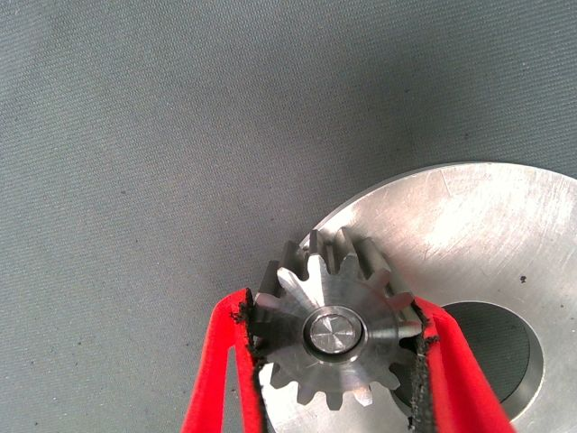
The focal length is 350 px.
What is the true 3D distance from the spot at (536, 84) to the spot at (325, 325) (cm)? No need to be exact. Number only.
9
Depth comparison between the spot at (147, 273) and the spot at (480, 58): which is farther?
spot at (147, 273)
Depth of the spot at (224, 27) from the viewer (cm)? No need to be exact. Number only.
10
